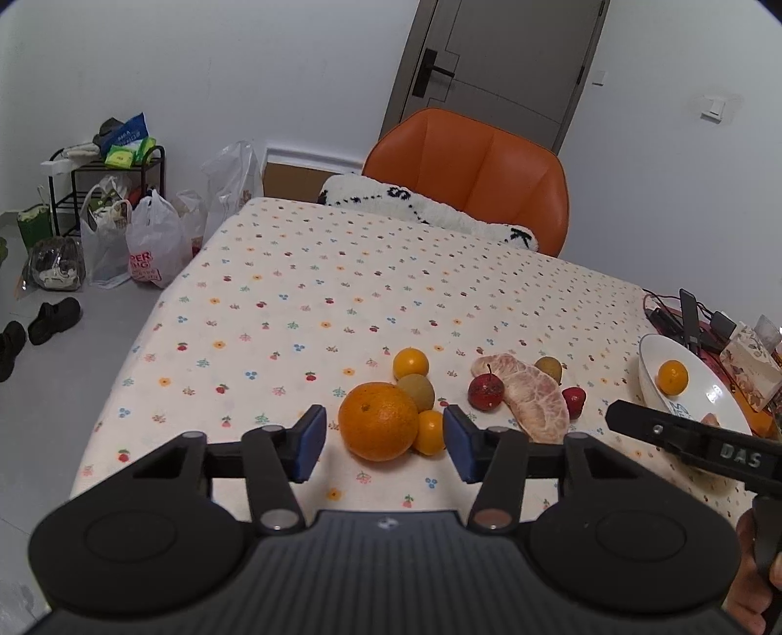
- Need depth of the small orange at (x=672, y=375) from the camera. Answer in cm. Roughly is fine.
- Approximately 29 centimetres.
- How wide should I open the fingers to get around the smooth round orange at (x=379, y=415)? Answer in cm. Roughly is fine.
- Approximately 4 centimetres.
